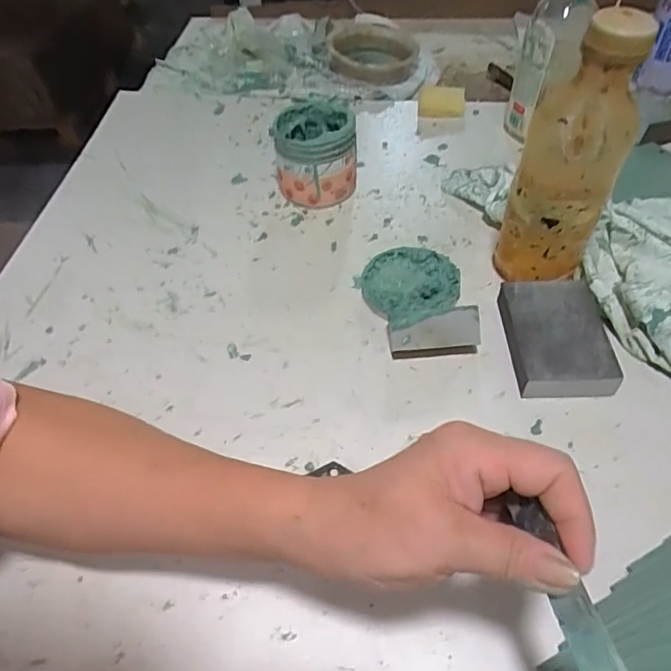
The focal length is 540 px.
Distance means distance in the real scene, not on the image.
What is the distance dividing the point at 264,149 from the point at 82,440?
1.439 feet

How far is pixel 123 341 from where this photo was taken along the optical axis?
45.9 cm

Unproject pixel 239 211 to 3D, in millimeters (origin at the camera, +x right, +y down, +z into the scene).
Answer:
(-100, -129, 563)

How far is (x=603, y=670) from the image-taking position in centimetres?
20.4

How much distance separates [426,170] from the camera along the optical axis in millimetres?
592

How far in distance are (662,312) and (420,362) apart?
18.2cm

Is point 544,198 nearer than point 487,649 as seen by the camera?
No

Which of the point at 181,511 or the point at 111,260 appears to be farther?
the point at 111,260

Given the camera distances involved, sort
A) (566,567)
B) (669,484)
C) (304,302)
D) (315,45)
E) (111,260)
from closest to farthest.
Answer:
1. (566,567)
2. (669,484)
3. (304,302)
4. (111,260)
5. (315,45)

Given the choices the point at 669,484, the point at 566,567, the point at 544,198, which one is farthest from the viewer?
the point at 544,198

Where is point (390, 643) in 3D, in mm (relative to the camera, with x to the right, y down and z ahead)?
(31, 175, 307)

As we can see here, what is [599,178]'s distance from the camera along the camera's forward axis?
37.9 cm

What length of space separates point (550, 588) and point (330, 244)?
370mm

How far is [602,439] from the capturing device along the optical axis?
381mm

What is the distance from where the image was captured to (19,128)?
7.784ft

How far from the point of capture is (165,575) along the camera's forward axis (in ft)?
1.101

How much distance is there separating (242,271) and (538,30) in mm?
374

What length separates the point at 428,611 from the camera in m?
0.316

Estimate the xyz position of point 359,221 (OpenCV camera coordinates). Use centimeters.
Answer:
(2.4, -11.4, 54.2)

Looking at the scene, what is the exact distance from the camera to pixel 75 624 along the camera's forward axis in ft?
1.053

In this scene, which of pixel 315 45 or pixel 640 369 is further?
pixel 315 45

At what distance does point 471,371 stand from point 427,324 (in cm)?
5.3

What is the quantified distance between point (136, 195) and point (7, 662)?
0.426 meters
